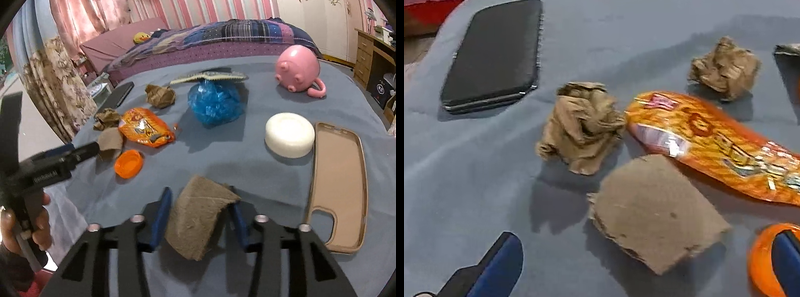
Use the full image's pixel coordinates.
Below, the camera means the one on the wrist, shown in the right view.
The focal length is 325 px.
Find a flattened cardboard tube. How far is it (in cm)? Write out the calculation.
Pixel: (656, 220)
Edge pixels: (619, 247), (691, 182)
Apparent size = sqrt((691 - 619)**2 + (247 - 182)**2) = 97 px
Real size ~ 4.6 cm
Distance = focal length * real size / apparent size = 325 * 4.6 / 97 = 15.4 cm
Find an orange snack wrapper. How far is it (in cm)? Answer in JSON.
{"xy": [730, 149], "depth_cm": 19.4}
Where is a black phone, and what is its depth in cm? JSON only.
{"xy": [496, 55], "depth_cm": 24.2}
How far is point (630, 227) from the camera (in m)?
0.143
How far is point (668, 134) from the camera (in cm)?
18.3
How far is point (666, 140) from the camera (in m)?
0.180
